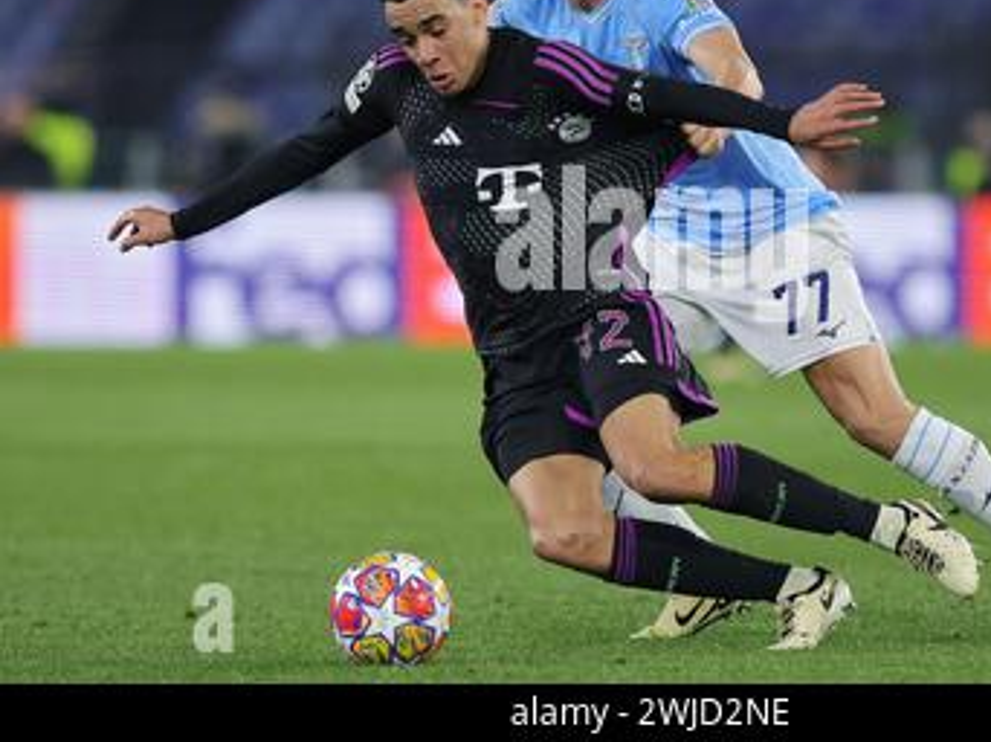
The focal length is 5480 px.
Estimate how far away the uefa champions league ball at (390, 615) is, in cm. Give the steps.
Edges: (328, 608), (452, 608)
Real size ≈ 31.5 cm
Apparent size = 452 − 328 = 124 px
Distance from the camera = focal length × real size ÷ apparent size = 5480 × 31.5 ÷ 124 = 1392.1 cm
